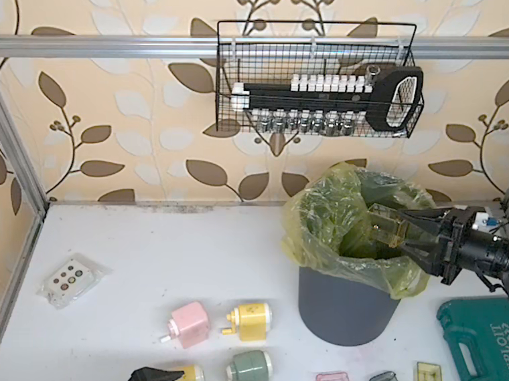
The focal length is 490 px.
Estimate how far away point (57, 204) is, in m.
1.247
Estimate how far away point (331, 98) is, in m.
0.863
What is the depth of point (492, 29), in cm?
91.7
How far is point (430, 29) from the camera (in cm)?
91.8
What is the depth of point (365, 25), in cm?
91.3
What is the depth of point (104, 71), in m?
0.992
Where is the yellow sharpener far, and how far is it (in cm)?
(249, 322), 94.4 cm
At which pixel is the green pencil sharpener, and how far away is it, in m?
(248, 371), 0.866 m
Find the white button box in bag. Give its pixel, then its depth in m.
(74, 275), 1.051 m
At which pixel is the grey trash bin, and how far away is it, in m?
(336, 315), 1.002 m
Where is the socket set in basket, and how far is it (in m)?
(390, 99), 0.850 m
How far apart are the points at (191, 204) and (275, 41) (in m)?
0.454
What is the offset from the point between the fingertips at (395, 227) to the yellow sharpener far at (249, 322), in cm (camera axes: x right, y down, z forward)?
-22.0, 17.2, 19.7
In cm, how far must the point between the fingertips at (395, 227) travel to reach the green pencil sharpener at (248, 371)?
35.3
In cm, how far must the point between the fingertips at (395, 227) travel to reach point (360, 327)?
31.6
